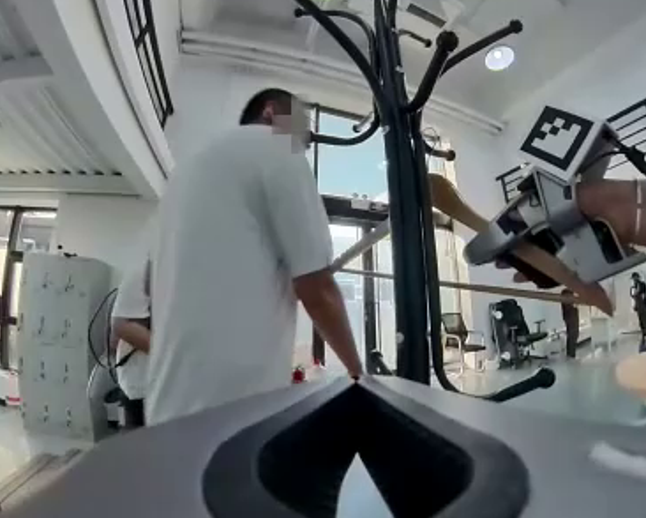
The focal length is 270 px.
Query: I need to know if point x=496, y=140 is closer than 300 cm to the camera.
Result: No
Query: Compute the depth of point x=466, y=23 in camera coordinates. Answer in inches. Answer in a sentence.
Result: The depth of point x=466, y=23 is 121.5 in.
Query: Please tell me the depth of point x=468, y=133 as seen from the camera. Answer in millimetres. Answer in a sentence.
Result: Relative to the camera, point x=468, y=133 sits at a depth of 4392 mm.
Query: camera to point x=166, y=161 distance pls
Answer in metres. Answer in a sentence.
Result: Along the camera's viewing axis, point x=166, y=161 is 2.541 m out.
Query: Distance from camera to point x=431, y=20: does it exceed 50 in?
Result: Yes
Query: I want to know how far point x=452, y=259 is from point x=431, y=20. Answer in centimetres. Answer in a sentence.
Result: A string stretched from point x=452, y=259 to point x=431, y=20 would measure 351.2 cm.
